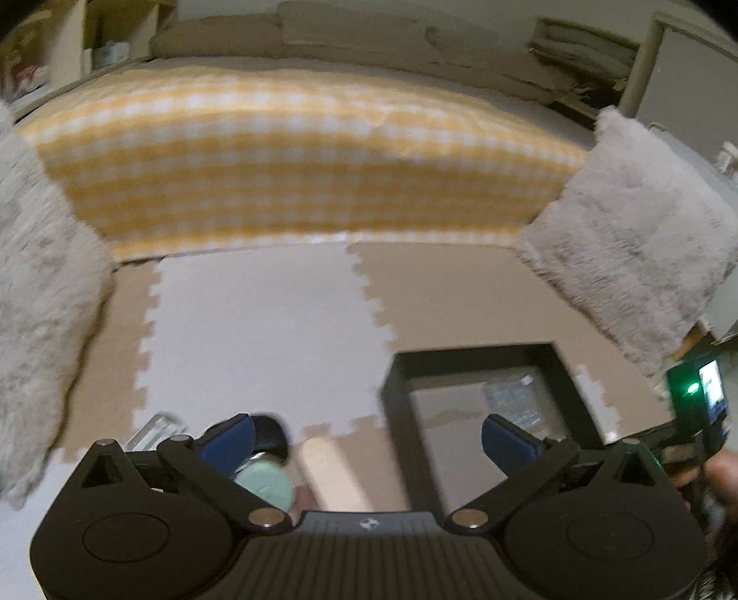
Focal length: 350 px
How much farther off is the spot at pixel (x=515, y=293) than the black box @ (x=480, y=356), in cm?
by 17.5 centimetres
Estimate the camera's range to the spot at pixel (x=247, y=113). (in cm)
I'd estimate 30.5 centimetres.
please estimate depth for the blister case @ (x=512, y=402)
(in cm)
It's 36.3 centimetres away.
How much distance separates the camera from the spot at pixel (x=489, y=204), in cm?
Roughly 51.4 centimetres.
